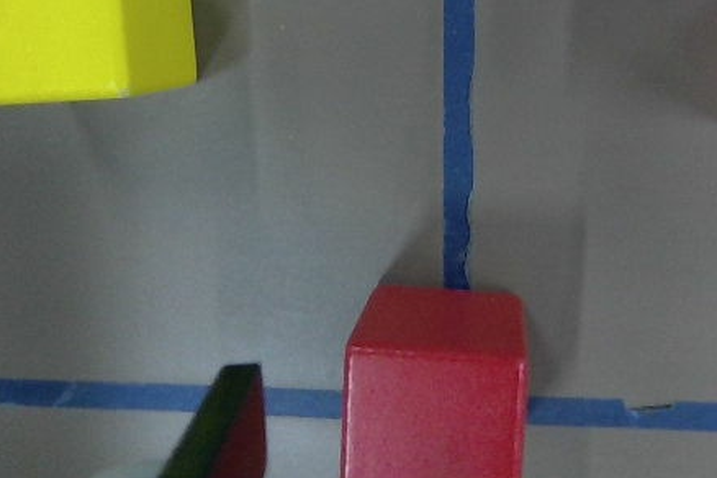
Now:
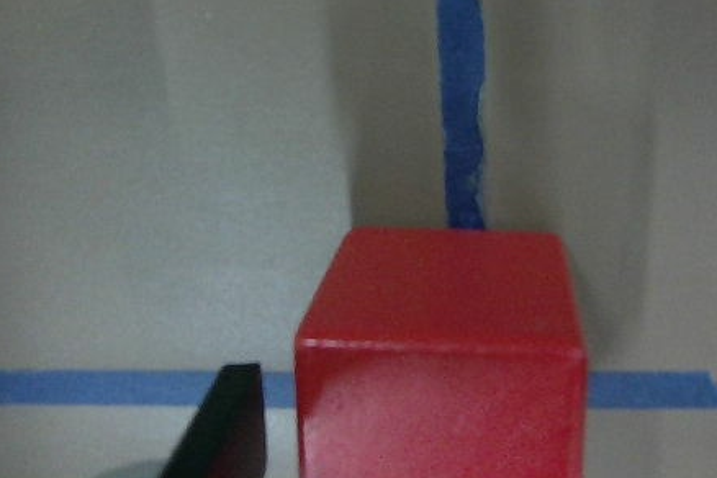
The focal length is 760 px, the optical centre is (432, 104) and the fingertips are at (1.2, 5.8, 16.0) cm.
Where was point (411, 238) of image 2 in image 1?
[418, 292]
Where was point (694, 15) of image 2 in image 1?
[611, 154]
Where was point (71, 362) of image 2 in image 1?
[167, 378]
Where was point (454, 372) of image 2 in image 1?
[444, 371]
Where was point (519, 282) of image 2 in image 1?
[488, 323]
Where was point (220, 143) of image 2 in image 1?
[291, 223]
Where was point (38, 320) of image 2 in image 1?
[147, 345]
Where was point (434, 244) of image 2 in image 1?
[434, 297]
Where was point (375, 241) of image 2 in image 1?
[394, 293]
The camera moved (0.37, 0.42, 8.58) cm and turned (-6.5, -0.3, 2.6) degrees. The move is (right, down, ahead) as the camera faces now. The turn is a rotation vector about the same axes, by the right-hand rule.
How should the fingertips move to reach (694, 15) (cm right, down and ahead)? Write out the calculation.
Match in image 1: (611, 154)
Lens distortion: small
Corrected for the turn = (611, 154) rotated by (6.5, 0.3, -2.6) degrees = (615, 59)
Shift in x = 615 - 694 = -79 px
Pixels from centre = 615 - 432 = 183 px
Depth = (focal length · move right - pixels from centre · move ahead) / shift = (760 · 0.37 - 183 · 8.58) / (-79) = (281.2 - 1570.14) / (-79) = -1288.94 / (-79) = 16.3 cm
Right of the camera = (x - centre x) · depth / focal length = (694 - 432) · 16.3 / 760 = 5.6 cm
Down from the camera = (y - centre y) · depth / focal length = (15 - 104) · 16.3 / 760 = -1.9 cm
Offset = (right, down, depth) - fingertips = (5.6, -1.9, 16.3) - (1.2, 5.8, 16.0) = (4.4, -7.7, 0.3) cm
Would closing now pinch that exact spot? no
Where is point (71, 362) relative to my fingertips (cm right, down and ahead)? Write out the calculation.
Match in image 1: (167, 378)
Lens distortion: small
Corrected for the turn = (167, 378) rotated by (6.5, 0.3, -2.6) degrees = (191, 295)
Shift in x = 191 - 71 = 120 px
Pixels from centre = 191 - 432 = -241 px
Depth = (focal length · move right - pixels from centre · move ahead) / shift = (760 · 0.37 - (-241) · 8.58) / 120 = (281.2 - (-2067.78)) / 120 = 2348.98 / 120 = 19.6 cm
Right of the camera = (x - centre x) · depth / focal length = (71 - 432) · 19.6 / 760 = -9.3 cm
Down from the camera = (y - centre y) · depth / focal length = (362 - 104) · 19.6 / 760 = 6.7 cm
Offset = (right, down, depth) - fingertips = (-9.3, 6.7, 19.6) - (1.2, 5.8, 16.0) = (-10.5, 0.9, 3.6) cm
Would closing now pinch that exact spot? no
